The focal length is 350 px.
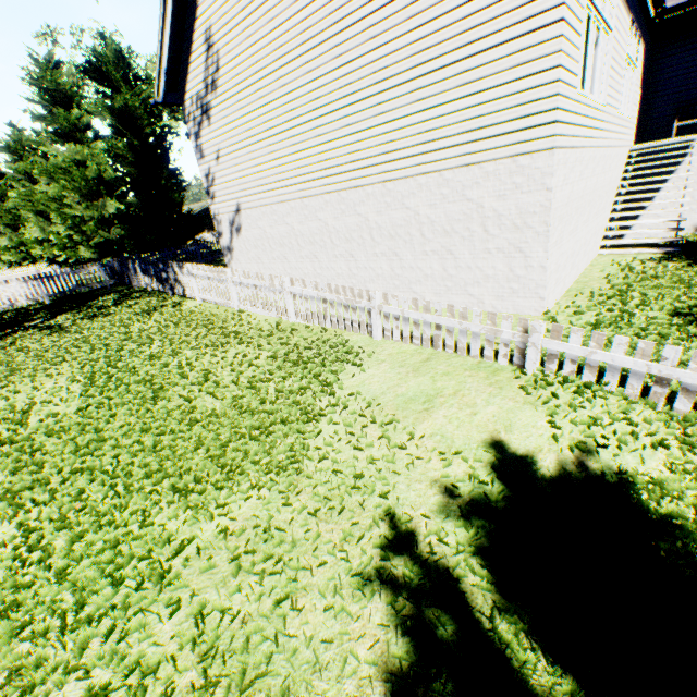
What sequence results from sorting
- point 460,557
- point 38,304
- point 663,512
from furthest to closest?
point 38,304, point 663,512, point 460,557

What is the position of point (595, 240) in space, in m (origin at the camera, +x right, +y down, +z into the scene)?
(6.54, -2.87, 9.23)

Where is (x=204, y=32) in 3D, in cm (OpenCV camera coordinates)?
(-364, -799, 880)

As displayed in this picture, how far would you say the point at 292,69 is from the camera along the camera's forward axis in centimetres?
756

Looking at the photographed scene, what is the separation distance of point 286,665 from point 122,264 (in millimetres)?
20027

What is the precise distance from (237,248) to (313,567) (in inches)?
422

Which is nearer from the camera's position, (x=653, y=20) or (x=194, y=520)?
(x=194, y=520)

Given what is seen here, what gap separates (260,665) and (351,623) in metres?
0.59

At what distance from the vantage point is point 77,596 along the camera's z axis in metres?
2.55

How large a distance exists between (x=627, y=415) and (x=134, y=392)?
6784mm

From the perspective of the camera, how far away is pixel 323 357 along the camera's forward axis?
5746mm

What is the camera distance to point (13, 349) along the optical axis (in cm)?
942

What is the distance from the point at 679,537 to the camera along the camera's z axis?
8.77ft

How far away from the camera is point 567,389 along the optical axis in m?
4.05

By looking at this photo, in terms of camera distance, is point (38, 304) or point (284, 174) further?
point (38, 304)

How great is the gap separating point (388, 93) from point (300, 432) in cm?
632

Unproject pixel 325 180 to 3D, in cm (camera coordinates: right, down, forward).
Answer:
(-55, -393, 814)

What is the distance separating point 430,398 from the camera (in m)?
4.32

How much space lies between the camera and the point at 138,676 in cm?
214

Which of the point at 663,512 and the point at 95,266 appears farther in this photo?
the point at 95,266

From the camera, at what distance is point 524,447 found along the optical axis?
3.48 m

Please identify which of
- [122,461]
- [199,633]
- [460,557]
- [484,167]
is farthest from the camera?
[484,167]

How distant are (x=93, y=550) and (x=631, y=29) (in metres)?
14.6
